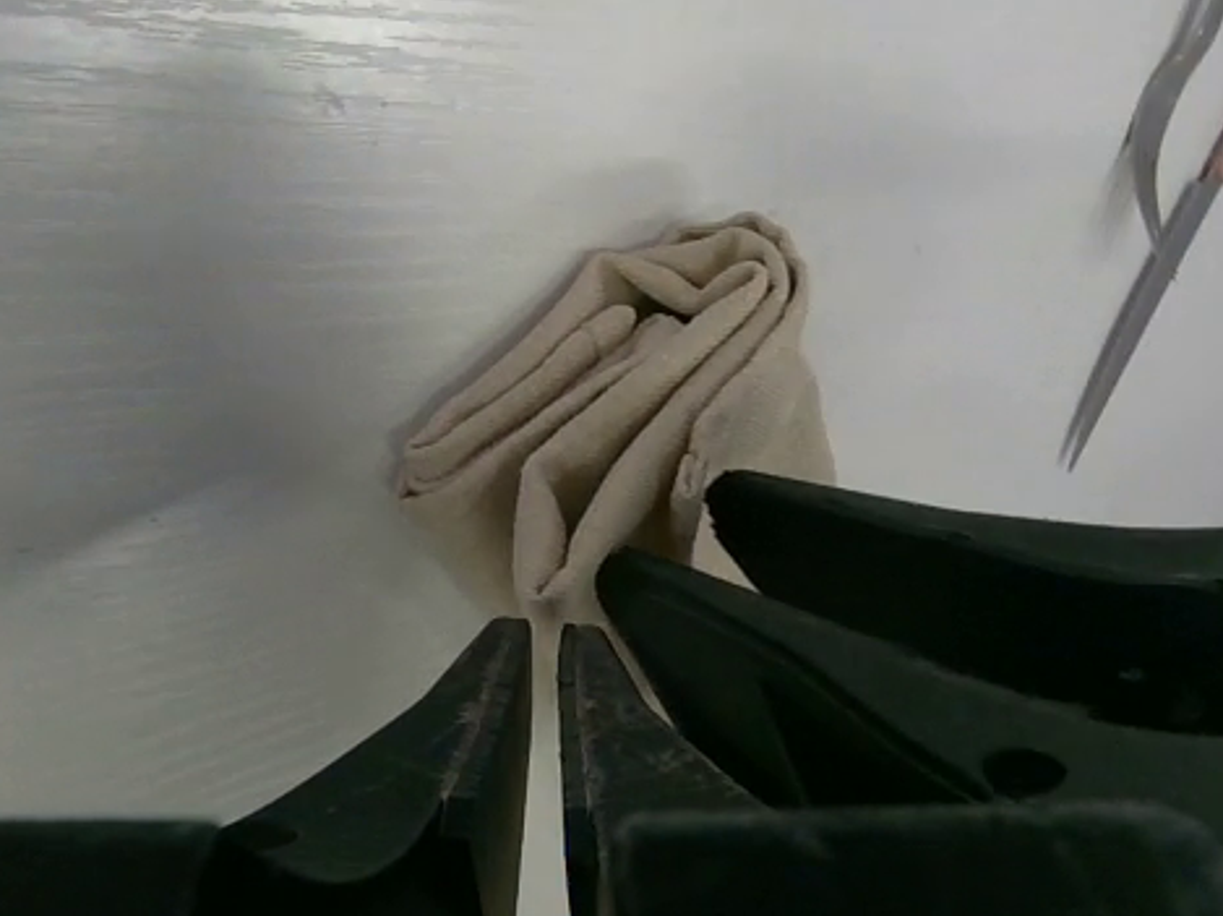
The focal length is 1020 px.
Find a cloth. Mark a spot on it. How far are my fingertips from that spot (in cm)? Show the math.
Where the fingertips would meet: at (543, 637), depth ~ 14.9 cm
Cloth: at (661, 379), depth ~ 18.0 cm
Forward = object depth - fingertip depth = 18.0 - 14.9 = 3.1 cm
Right of the fingertips ~ 1.9 cm
Down from the fingertips ~ -4.2 cm
Total distance = sqrt(forward**2 + right**2 + down**2) = sqrt(3.1**2 + 1.9**2 + (-4.2)**2) = 5.6 cm
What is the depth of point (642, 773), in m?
0.088
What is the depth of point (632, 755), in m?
0.092
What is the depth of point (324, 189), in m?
0.161
